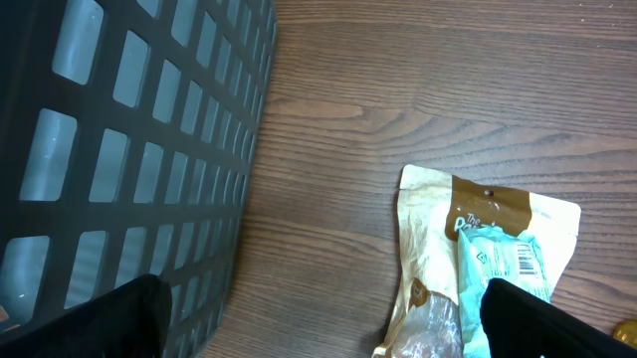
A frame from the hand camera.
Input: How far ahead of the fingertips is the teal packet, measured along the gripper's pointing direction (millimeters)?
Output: 125
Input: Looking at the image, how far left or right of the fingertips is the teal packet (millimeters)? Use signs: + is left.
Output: -138
